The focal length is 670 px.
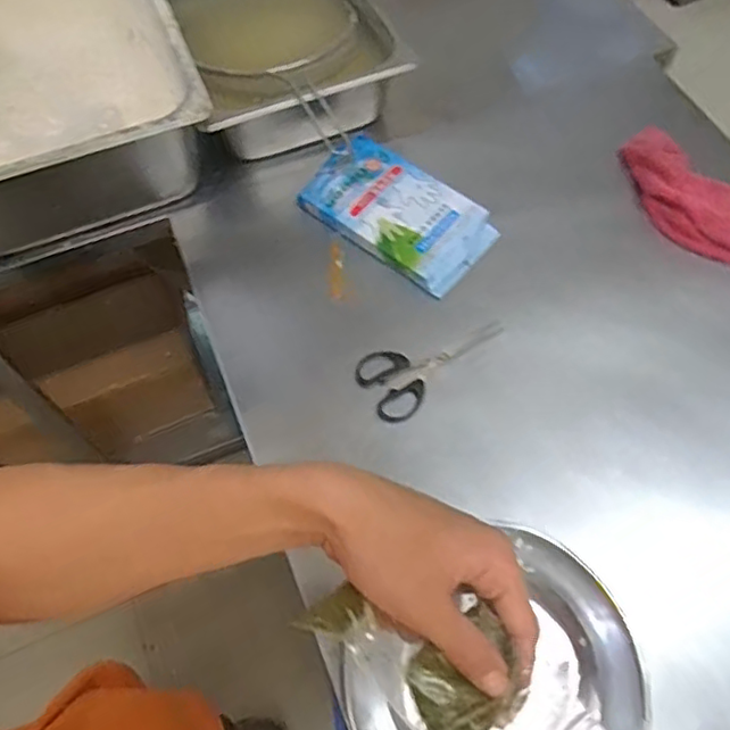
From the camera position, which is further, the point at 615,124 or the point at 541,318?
the point at 615,124

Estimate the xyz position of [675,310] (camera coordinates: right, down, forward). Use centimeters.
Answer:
(32.0, -5.7, 70.3)

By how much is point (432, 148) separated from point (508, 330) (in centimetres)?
26.9

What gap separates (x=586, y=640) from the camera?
57.6cm

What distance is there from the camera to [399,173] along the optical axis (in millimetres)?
755

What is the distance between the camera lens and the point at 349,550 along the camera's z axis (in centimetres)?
34.0

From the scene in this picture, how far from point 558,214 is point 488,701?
0.563 m

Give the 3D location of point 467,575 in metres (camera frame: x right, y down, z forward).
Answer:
(0.050, 0.102, 0.337)

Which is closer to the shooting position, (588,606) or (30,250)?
(588,606)

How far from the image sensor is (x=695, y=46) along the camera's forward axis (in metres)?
2.083

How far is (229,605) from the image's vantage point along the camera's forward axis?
143.3cm

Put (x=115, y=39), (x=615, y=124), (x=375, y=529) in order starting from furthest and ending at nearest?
(x=115, y=39), (x=615, y=124), (x=375, y=529)

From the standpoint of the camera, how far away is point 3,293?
0.784 metres

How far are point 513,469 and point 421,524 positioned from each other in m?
0.338

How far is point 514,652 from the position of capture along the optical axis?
1.093ft

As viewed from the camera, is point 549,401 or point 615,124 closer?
point 549,401

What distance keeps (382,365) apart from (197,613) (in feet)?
3.239

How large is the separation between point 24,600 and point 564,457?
487 millimetres

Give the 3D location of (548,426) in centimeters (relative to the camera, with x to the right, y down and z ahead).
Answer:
(17.9, 6.0, 67.1)

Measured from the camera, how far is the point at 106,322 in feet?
4.102

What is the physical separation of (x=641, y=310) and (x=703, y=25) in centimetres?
196.6

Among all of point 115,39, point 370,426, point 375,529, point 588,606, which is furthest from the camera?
point 115,39

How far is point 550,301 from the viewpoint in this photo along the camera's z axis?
710mm
